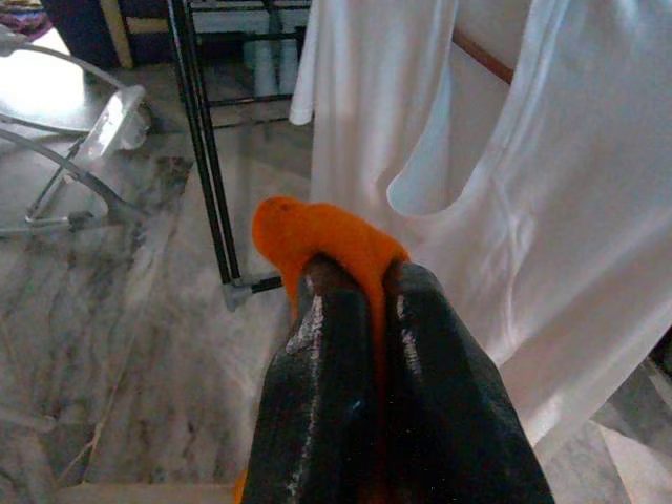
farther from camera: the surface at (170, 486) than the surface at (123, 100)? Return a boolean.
False
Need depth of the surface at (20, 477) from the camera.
About 627 mm.
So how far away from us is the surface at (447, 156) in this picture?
About 343 mm.
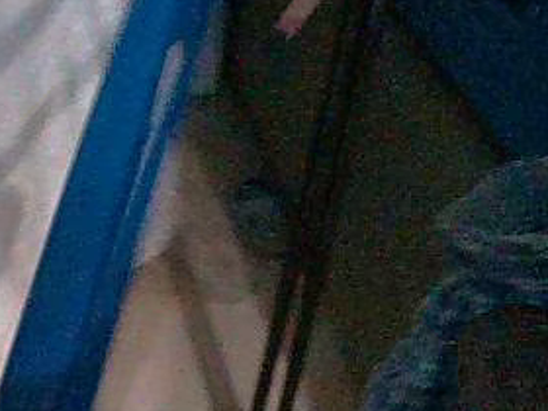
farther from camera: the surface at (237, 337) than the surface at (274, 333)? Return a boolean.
True
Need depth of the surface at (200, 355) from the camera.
About 969 mm.
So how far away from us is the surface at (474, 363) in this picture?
About 103 mm.
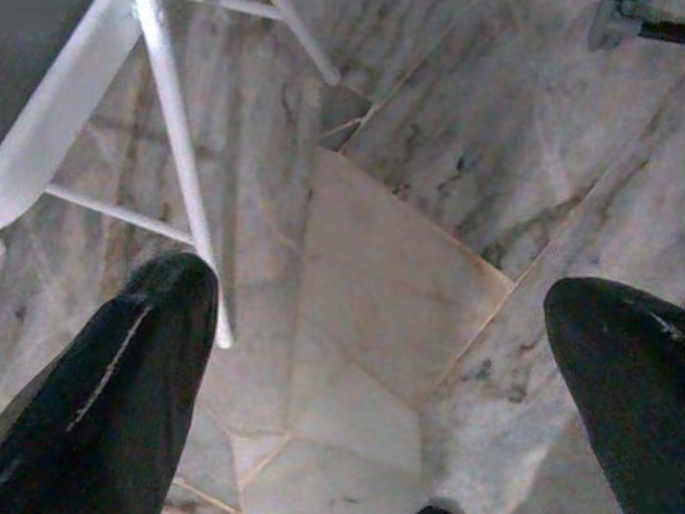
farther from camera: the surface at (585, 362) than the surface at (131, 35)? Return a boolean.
False
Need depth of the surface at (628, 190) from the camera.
About 651 mm.
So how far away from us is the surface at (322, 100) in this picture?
About 750 mm.
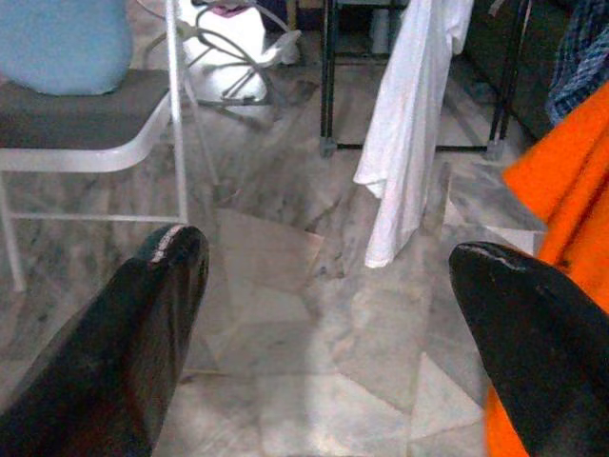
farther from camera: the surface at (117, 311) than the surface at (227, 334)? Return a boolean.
False
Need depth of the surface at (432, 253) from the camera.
About 1009 mm.
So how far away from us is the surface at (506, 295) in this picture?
About 77 mm.
